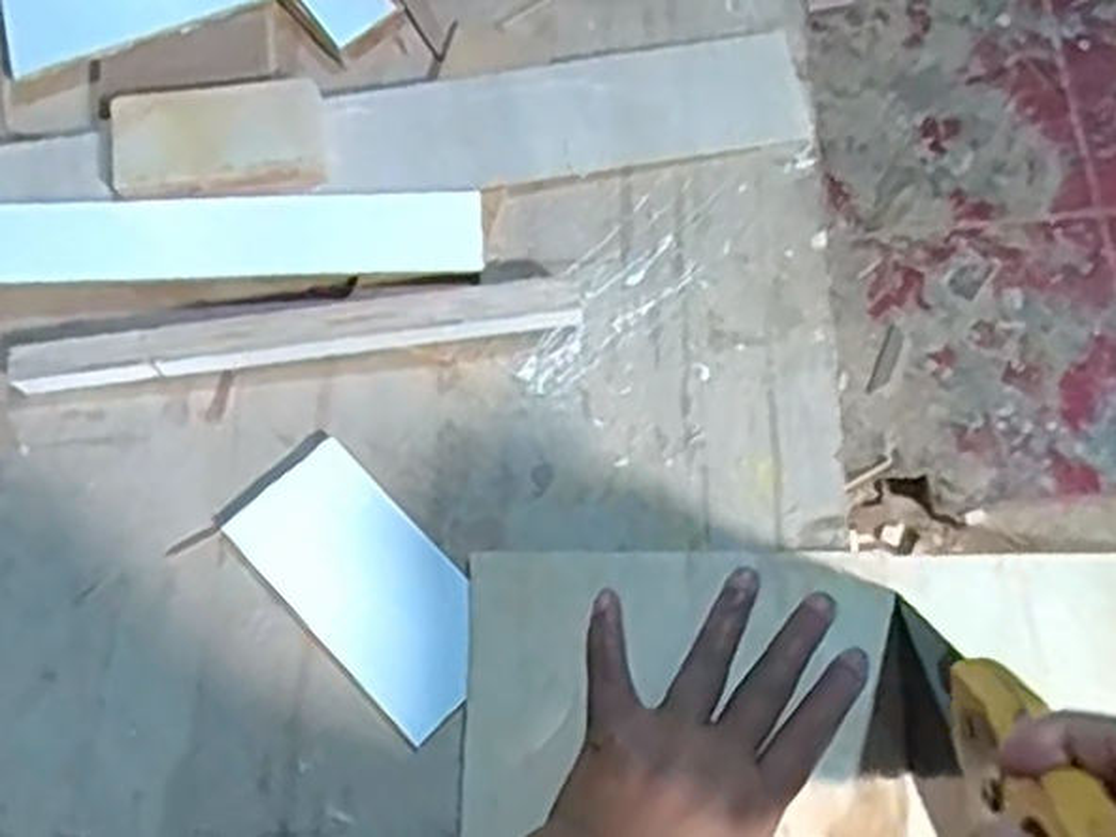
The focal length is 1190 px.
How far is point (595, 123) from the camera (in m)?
0.604
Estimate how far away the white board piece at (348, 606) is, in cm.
53.8
